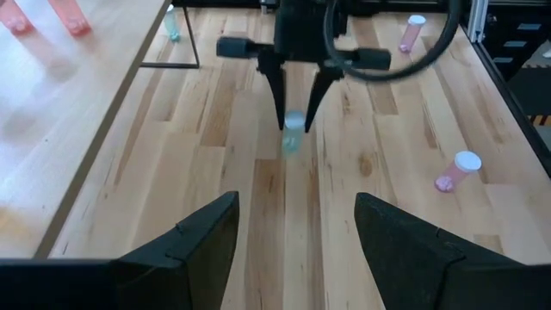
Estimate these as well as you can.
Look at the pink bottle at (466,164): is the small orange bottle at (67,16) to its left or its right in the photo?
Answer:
left
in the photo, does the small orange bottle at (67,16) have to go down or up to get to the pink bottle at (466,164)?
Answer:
down
